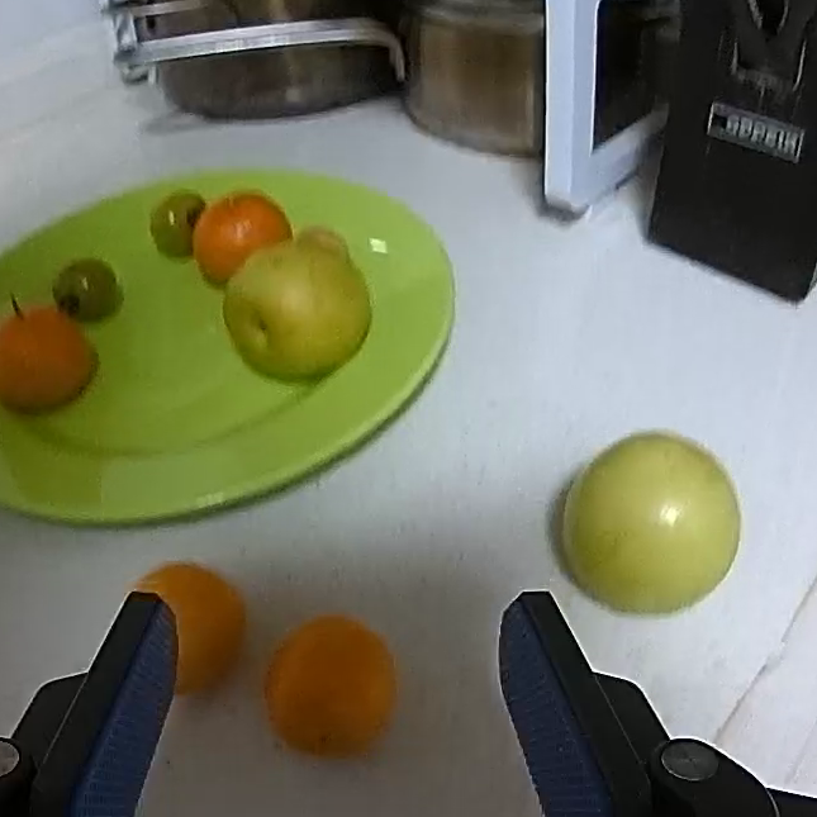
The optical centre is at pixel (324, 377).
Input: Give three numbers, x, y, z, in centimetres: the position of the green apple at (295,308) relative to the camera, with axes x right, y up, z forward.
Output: -1.4, 3.0, 25.7
